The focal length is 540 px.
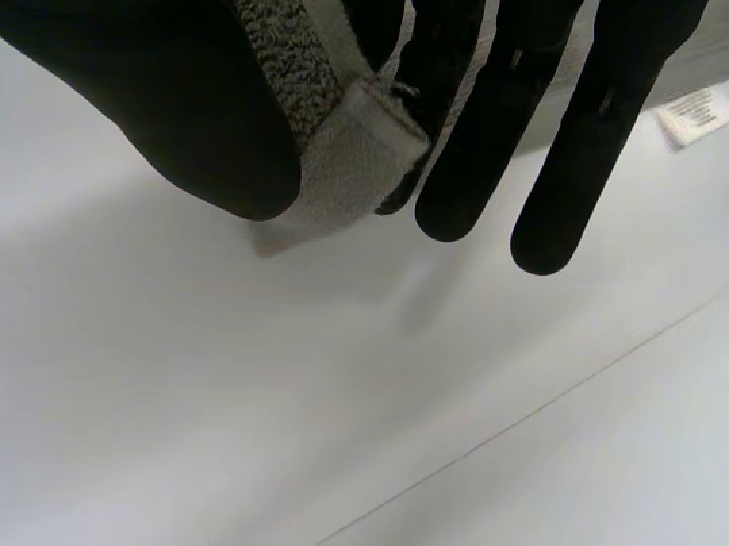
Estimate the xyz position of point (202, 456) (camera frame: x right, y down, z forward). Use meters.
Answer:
(-0.088, 0.099, 0.294)

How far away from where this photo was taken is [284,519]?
1.005 ft

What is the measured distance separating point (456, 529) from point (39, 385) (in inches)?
9.86

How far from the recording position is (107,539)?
0.28 meters

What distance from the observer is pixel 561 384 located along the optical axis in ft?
1.13

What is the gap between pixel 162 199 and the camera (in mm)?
285

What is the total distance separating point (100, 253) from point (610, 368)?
1.047ft

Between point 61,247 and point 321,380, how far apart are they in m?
0.15

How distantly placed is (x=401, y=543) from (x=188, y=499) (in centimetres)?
12.7

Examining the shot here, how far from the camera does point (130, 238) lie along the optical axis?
283mm

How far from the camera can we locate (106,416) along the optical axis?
11.09 inches

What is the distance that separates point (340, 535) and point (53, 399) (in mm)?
174

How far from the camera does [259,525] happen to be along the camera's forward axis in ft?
0.99

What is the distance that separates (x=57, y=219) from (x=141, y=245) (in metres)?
0.04

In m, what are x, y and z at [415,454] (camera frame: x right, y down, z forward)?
(0.031, 0.109, 0.323)

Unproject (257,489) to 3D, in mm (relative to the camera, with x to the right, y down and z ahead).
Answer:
(-59, 121, 302)

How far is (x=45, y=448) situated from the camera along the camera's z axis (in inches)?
10.88

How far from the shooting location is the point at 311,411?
1.005 feet
